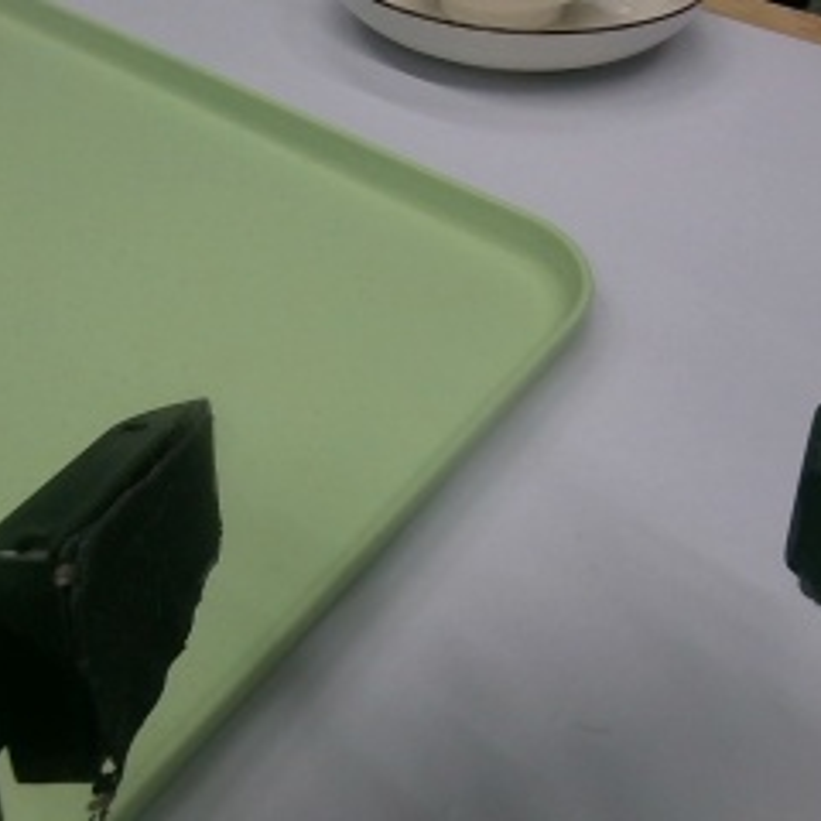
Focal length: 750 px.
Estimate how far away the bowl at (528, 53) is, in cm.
30.6
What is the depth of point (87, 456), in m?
0.077
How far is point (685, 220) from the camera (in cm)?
25.6
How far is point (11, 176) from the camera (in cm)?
25.4
